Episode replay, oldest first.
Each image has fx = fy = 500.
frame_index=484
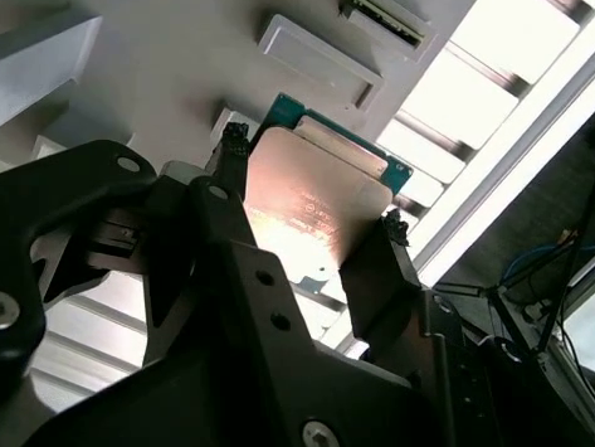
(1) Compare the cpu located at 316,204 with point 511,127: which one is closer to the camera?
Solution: The cpu located at 316,204
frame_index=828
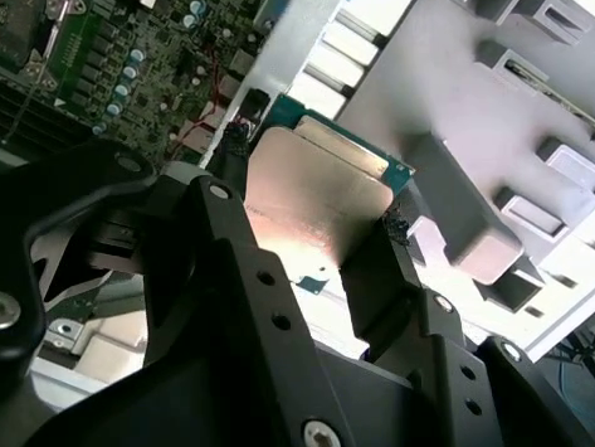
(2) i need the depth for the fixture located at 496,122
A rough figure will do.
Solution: 37 cm
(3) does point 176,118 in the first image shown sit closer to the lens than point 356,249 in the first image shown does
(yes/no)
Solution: No
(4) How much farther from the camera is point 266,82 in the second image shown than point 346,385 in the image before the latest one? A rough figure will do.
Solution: 10 cm
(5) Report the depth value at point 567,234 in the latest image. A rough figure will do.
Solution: 42 cm
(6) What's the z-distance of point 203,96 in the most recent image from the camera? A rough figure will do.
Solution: 33 cm
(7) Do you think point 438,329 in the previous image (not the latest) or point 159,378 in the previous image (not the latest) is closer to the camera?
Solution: Point 159,378 in the previous image (not the latest)
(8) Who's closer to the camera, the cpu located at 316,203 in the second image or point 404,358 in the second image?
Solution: Point 404,358 in the second image
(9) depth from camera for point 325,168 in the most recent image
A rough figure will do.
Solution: 14 cm
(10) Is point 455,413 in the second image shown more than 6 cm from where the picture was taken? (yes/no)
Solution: Yes
